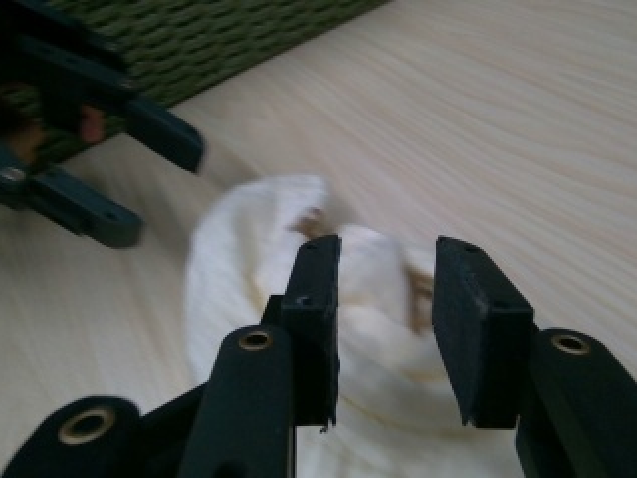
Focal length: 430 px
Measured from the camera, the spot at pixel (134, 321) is 21.6 cm away.
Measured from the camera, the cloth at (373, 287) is 14.5 cm away.
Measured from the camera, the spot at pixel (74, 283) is 24.2 cm away.
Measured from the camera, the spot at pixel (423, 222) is 21.6 cm away.
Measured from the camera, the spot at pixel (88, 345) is 21.3 cm away.
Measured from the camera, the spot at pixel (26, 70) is 20.2 cm away.
